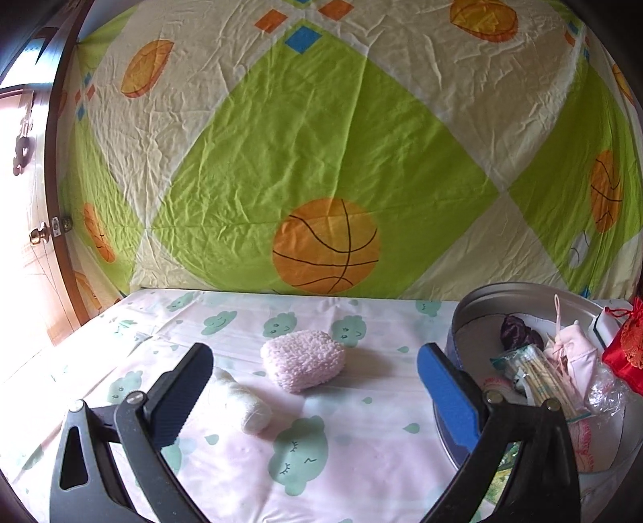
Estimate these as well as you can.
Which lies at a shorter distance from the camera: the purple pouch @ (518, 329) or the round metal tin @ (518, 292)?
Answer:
the purple pouch
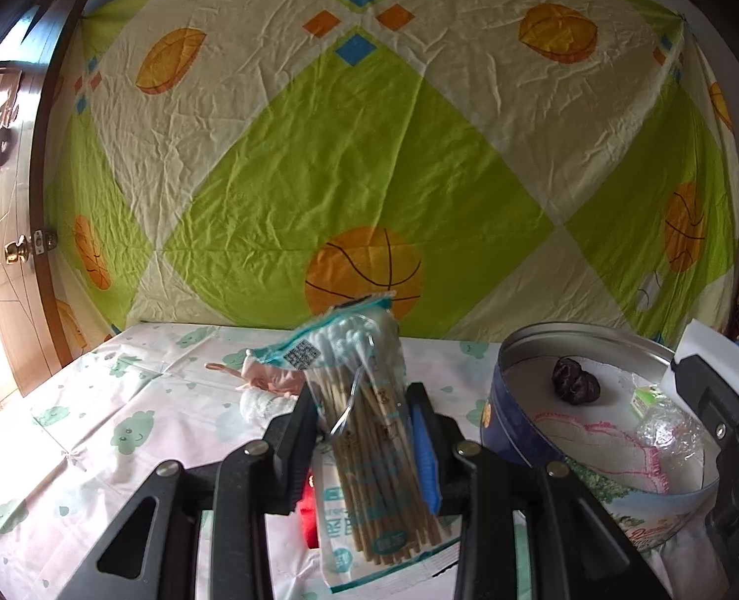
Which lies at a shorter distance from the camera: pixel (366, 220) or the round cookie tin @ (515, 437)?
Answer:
the round cookie tin @ (515, 437)
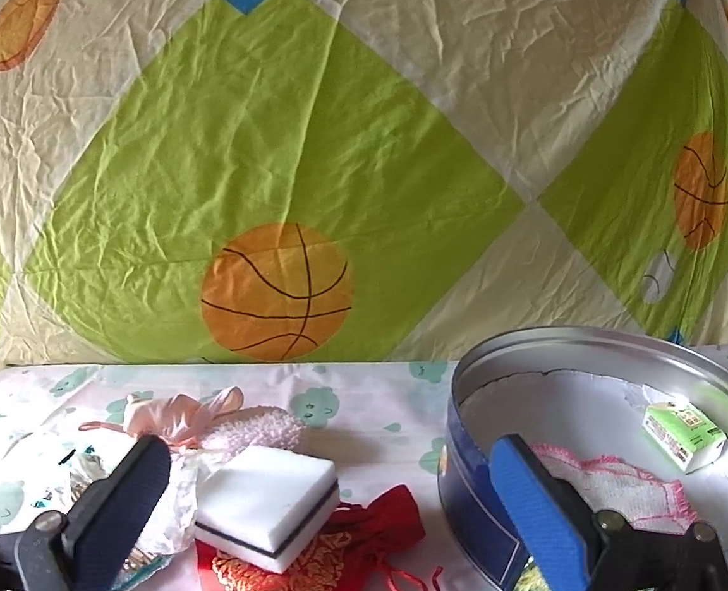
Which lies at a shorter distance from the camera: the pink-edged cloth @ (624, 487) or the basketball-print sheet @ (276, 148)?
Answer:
the pink-edged cloth
